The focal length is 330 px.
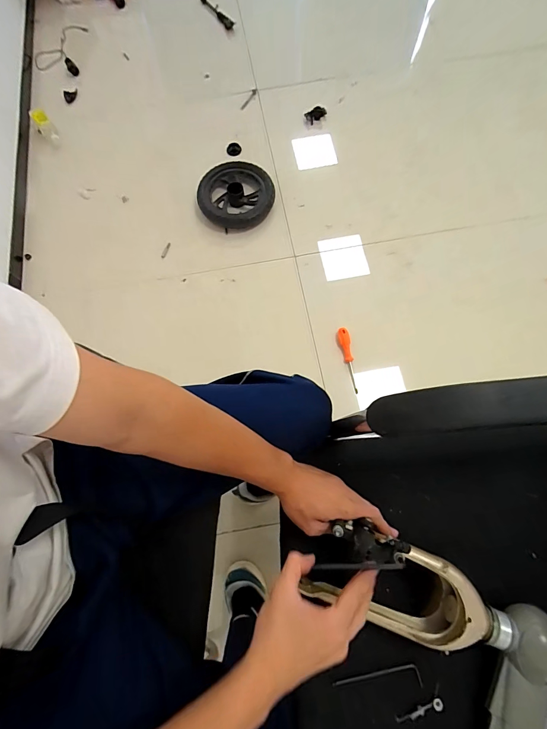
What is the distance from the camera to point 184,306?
111.2 cm

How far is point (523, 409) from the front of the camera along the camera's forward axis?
0.305m

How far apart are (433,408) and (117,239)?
119.3 cm

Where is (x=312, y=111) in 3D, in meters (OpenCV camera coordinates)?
(0.154, -1.005, 1.320)

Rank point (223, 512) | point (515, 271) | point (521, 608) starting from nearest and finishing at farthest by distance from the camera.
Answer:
point (521, 608) < point (223, 512) < point (515, 271)

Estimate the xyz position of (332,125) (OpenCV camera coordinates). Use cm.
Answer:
(25.0, -101.0, 141.0)

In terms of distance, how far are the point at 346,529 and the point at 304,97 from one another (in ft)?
5.161

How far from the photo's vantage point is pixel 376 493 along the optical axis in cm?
48.2

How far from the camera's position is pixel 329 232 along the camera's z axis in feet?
3.798

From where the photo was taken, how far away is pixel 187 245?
1.122m

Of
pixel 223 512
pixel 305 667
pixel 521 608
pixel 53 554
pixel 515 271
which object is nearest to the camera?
pixel 305 667

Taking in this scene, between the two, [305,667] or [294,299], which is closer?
[305,667]

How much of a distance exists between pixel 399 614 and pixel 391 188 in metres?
1.248

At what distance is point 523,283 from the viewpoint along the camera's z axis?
108.5cm

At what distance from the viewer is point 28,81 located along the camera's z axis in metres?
1.428

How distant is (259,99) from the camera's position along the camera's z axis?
53.39 inches

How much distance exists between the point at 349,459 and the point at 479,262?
0.963 m

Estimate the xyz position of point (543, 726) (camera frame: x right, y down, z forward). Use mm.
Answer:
(300, 402, 370)

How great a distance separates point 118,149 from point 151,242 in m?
0.669

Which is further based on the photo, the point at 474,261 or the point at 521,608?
the point at 474,261

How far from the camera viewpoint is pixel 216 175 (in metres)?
1.186

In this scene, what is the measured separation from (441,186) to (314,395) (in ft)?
3.627

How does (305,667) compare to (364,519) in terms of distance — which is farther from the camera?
(364,519)
